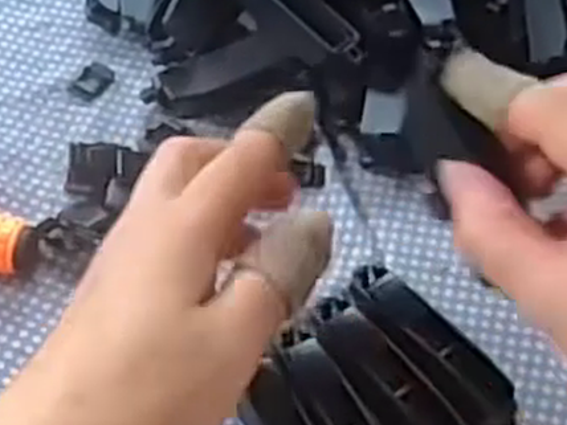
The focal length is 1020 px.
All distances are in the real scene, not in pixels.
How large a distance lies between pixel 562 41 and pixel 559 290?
18.2 cm

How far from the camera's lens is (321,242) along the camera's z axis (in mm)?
294

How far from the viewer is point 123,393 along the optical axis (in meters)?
0.252

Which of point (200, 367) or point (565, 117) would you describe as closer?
point (200, 367)

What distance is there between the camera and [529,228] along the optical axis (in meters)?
0.288

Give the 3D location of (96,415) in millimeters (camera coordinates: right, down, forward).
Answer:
(-46, 50, 251)

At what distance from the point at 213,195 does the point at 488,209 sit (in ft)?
0.252

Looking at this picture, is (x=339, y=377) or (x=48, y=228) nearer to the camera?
(x=339, y=377)

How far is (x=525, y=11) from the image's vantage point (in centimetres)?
43.4

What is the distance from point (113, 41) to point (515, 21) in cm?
17.3

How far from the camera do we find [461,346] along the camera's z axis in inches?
14.46

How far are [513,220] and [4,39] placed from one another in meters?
0.260

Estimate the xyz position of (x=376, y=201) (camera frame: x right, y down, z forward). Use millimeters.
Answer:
(37, -5, 417)

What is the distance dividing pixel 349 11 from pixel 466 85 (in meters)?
0.134

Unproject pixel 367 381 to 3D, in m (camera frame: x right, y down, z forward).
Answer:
(0.028, 0.057, 0.358)

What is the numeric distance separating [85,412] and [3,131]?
203 millimetres

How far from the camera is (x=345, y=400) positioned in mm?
352

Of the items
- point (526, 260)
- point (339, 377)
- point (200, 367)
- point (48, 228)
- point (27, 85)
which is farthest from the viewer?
point (27, 85)

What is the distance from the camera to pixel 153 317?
258 millimetres

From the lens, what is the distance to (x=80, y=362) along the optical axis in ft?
0.836

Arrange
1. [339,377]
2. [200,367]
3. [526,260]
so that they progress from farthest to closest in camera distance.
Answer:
[339,377], [526,260], [200,367]

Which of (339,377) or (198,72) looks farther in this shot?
(198,72)

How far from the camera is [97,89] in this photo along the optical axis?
43.6cm
